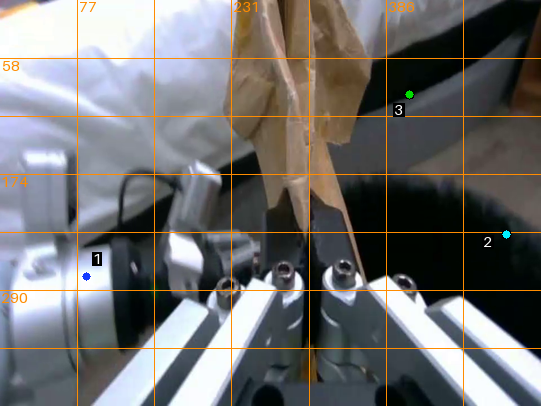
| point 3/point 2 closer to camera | point 2 |
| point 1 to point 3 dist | 92 cm |
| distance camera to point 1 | 21 cm |
